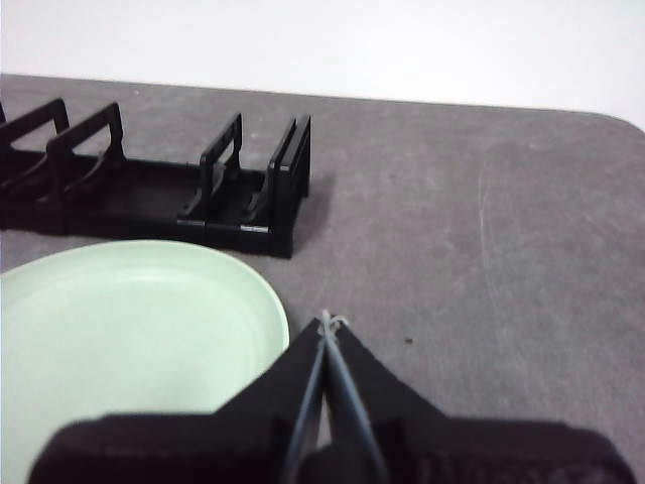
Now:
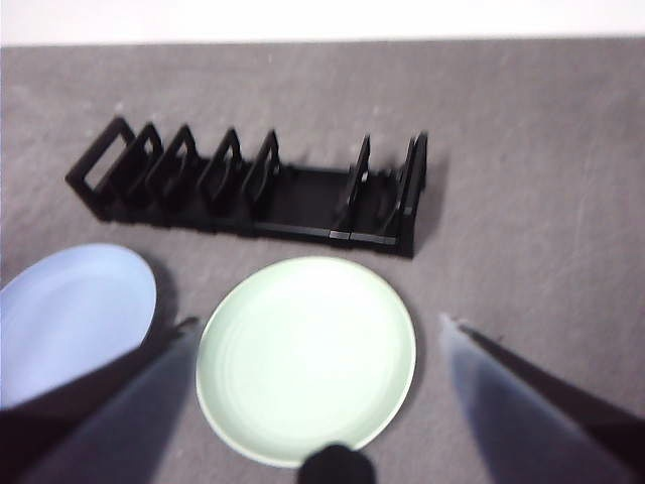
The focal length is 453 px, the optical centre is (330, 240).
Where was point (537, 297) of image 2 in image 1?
[449, 296]
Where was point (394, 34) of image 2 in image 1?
[278, 89]
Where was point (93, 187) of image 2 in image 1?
out of view
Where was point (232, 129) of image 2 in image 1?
[59, 102]
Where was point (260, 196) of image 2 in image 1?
[85, 185]
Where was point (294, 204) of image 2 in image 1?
[134, 200]
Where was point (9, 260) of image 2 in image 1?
out of view
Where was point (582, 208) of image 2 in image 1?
[482, 216]
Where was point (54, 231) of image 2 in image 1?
out of view
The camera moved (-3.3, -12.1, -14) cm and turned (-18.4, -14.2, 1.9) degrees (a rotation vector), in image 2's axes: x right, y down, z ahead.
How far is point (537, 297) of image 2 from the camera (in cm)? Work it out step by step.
In image 1: (449, 296)
Lens distortion: small
With the camera's turn undone = (449, 296) rotated by (18.4, 14.2, -1.9) degrees = (583, 140)
Shift in y = 140 - 297 = -157 px
Pixels from centre = 140 - 240 = -100 px
Depth = (focal length * move down - pixels from centre * move ahead) / shift = (453 * (-12.1) - (-100) * (-14)) / (-157) = (-5481.3 - 1400) / (-157) = -6881.3 / (-157) = 43.8 cm
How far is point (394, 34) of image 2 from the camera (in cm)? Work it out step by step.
In image 1: (278, 89)
Lens distortion: small
With the camera's turn undone = (278, 89) rotated by (18.4, 14.2, -1.9) degrees = (384, -100)
Shift in y = -100 - 34 = -134 px
Pixels from centre = -100 - 240 = -340 px
Depth = (focal length * move down - pixels from centre * move ahead) / shift = (453 * (-12.1) - (-340) * (-14)) / (-134) = (-5481.3 - 4760) / (-134) = -10241.3 / (-134) = 76.4 cm
